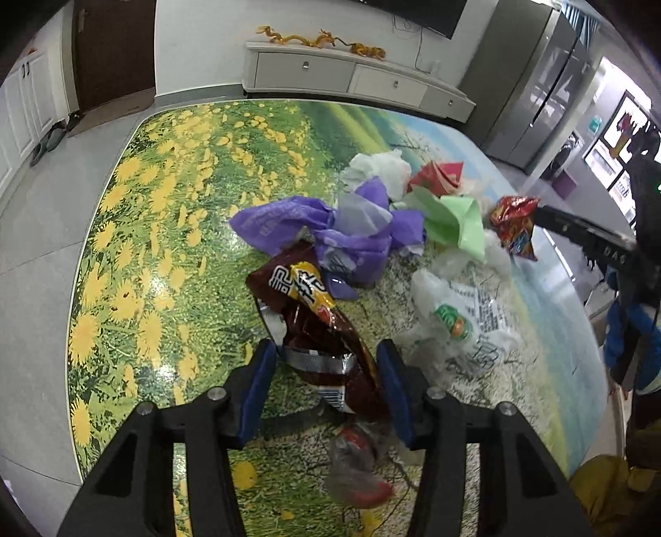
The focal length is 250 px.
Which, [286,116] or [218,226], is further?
[286,116]

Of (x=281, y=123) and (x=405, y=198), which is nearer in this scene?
(x=405, y=198)

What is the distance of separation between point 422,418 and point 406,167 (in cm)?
20.6

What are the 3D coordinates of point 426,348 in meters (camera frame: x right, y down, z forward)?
(0.057, 0.039, 0.133)

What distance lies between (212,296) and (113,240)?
102 millimetres

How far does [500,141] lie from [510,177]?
1.122 ft

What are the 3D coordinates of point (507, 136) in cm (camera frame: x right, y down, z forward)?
(158.8, -124.9, 153.9)

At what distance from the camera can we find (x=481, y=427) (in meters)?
0.061

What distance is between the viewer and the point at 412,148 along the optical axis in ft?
0.984

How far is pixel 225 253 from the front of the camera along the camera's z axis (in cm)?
15.8

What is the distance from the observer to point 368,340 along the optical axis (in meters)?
0.149

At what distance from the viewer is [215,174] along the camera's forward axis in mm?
195

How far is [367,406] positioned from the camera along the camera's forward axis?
0.362ft

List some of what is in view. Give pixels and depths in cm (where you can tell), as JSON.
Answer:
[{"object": "small red wrapper", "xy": [360, 467]}, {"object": "dark brown snack bag", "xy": [314, 322], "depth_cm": 11.7}, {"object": "printed white bag", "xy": [459, 326], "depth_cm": 10.5}, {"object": "green bag", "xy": [455, 218], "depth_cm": 15.0}]

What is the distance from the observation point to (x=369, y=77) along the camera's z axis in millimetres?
1227

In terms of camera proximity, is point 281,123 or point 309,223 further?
point 281,123

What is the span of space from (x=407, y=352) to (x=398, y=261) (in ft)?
0.232

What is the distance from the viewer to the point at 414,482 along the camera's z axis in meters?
0.106
